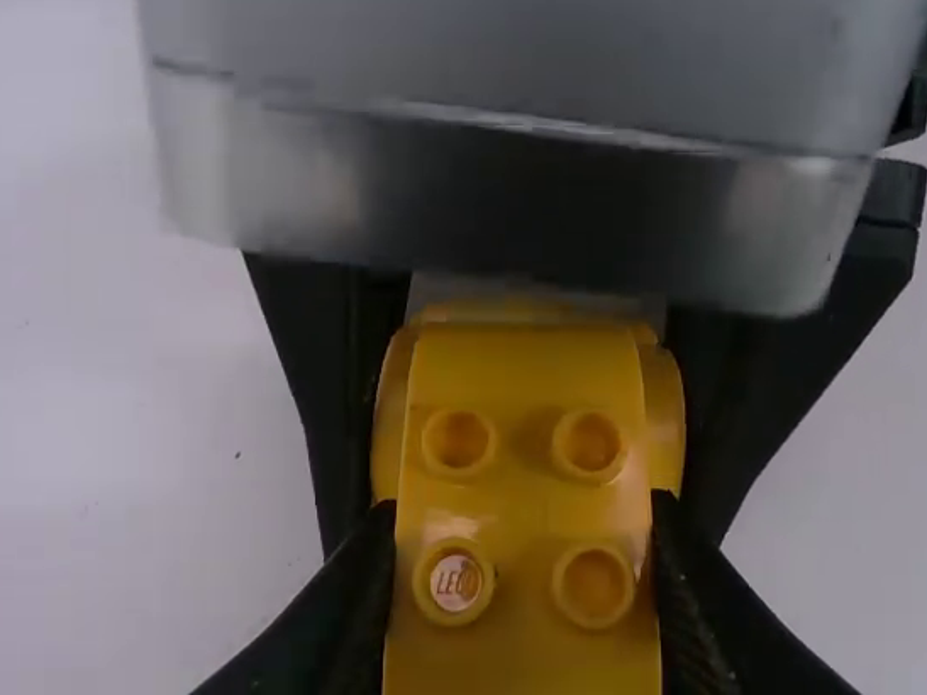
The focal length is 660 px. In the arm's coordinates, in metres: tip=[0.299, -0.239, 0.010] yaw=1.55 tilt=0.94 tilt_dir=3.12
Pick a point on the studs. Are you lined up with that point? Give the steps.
Studs: at (588, 446)
Going straight down, the gripper lands at: (522, 534)
Error right in the picture: about 0.008 m
Error up in the picture: about 0.008 m
Picture right, in the arm's axes = (cos(yaw), sin(yaw)) = (cos(1.55), sin(1.55)) = (0.021, 1.000)
Picture up, in the arm's axes = (-sin(yaw), cos(yaw)) = (-1.000, 0.021)
Move = error right * picture right + error up * picture up = 0.008 * (0.021, 1.000) + 0.008 * (-1.000, 0.021) = (-0.008, 0.008) m
Target = tip + move = (0.299, -0.239) + (-0.008, 0.008) = (0.291, -0.231) m
Distance to move = sqrt((-0.008)^2 + 0.008^2) = 0.011 m
Lined up (within 0.02 m)? 0.011 < 0.02, so yes
